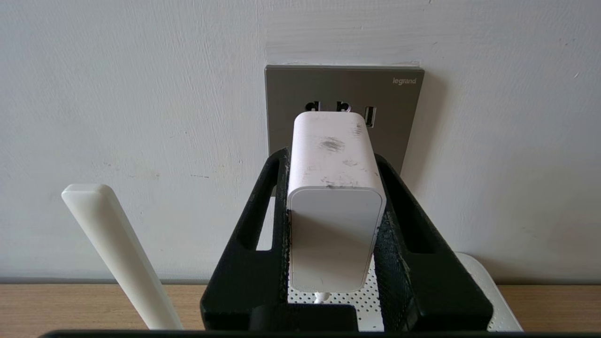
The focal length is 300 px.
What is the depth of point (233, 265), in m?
0.074
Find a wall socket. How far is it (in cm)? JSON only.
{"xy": [394, 117], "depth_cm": 17.5}
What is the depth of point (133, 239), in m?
0.104
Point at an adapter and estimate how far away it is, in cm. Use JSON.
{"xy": [334, 197], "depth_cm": 9.0}
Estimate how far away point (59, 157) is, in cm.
20.0
